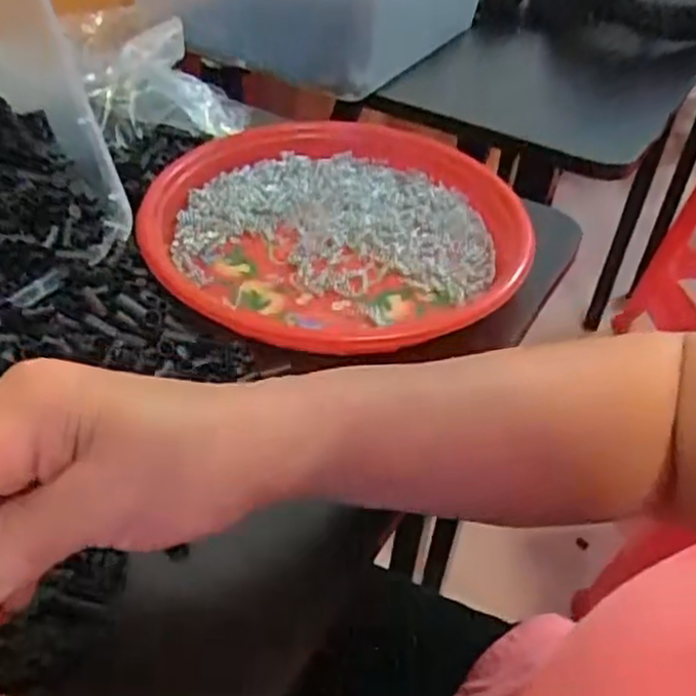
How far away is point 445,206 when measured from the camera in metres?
0.519

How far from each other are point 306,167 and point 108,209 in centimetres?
16.6

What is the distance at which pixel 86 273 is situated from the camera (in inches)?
16.10

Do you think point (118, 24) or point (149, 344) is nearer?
point (149, 344)

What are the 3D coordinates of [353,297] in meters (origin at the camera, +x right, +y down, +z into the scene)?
(0.003, -0.030, 0.452)

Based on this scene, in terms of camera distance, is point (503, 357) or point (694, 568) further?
point (503, 357)

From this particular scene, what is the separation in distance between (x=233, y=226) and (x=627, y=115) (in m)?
0.702

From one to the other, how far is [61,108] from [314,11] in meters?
0.402

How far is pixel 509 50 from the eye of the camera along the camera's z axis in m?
0.815

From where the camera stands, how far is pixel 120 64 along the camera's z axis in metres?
0.503

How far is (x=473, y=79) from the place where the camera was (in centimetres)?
82.1

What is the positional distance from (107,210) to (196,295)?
75 millimetres

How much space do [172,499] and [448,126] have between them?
47.8cm

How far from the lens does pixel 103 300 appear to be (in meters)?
0.406

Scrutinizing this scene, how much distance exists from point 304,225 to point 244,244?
4.1 cm

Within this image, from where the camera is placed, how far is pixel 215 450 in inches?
9.19

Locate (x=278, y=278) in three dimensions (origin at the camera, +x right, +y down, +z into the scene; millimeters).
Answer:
(-42, -42, 461)

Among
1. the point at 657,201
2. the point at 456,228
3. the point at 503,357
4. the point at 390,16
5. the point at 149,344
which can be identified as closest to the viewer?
the point at 503,357

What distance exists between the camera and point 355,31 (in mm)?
784

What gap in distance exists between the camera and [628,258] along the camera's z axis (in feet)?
4.984

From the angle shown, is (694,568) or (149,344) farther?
(149,344)

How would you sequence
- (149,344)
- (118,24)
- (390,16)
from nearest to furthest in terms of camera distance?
1. (149,344)
2. (118,24)
3. (390,16)

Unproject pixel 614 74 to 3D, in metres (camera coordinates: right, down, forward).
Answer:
(0.319, -0.328, 0.910)
